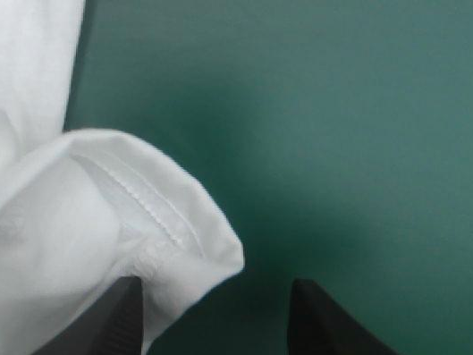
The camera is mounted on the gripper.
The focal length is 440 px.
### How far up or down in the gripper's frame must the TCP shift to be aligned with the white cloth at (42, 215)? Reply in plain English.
The gripper's vertical error to the white cloth at (42, 215), expressed in its own frame, is 2.6 cm up.

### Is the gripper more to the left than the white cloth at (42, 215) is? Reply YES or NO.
NO

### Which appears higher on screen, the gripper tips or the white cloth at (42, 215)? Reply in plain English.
The white cloth at (42, 215) is higher in the image.

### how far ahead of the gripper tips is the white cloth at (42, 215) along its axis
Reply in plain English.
The white cloth at (42, 215) lies ahead of the gripper tips, along the gripper axis, by 0.6 cm.

